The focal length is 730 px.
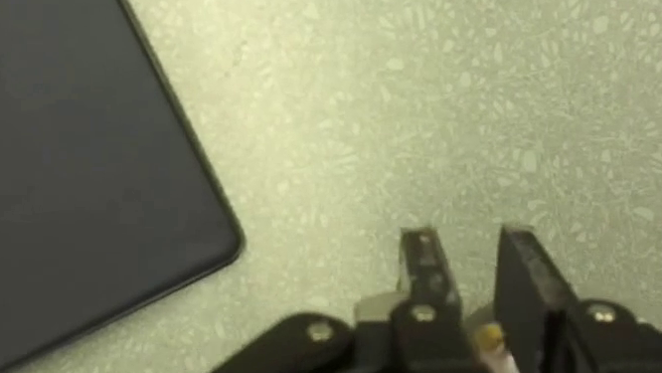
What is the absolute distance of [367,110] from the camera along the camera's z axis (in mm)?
269

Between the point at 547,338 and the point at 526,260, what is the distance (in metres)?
0.02

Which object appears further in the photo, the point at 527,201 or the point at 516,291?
the point at 527,201

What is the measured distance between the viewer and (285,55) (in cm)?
27.1

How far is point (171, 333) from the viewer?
28.1 centimetres

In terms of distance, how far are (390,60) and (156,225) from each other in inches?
4.13

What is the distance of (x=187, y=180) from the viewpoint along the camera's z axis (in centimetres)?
26.8

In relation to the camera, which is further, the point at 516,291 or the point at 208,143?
the point at 208,143

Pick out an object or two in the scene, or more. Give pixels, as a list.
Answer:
- pen [505,371]

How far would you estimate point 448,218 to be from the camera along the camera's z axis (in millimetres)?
268

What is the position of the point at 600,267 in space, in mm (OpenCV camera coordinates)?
(97, 29, 263)

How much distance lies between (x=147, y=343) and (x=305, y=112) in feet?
0.35

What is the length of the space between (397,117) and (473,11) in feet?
0.15

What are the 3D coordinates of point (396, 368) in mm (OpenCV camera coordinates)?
(10, 29, 116)

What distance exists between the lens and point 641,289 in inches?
10.32

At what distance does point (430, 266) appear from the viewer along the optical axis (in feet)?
0.49

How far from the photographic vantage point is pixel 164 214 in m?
0.27
